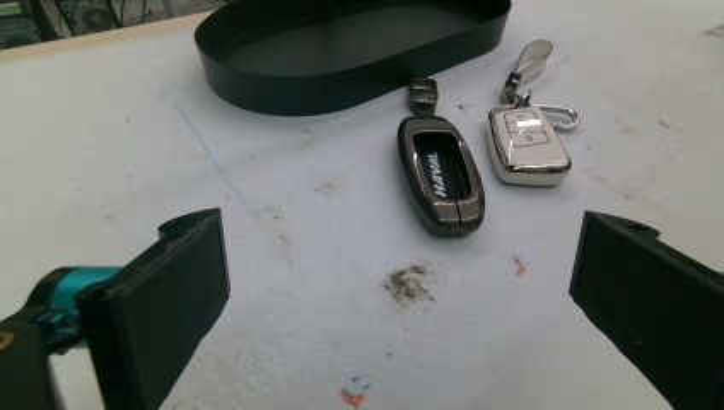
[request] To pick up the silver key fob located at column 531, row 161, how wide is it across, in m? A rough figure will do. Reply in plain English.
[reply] About 0.04 meters, judging by the image.
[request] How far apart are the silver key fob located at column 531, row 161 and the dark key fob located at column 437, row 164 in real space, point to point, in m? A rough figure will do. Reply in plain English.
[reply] It's about 0.05 meters.
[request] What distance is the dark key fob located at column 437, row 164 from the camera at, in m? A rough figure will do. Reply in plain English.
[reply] Estimated at 0.20 meters.
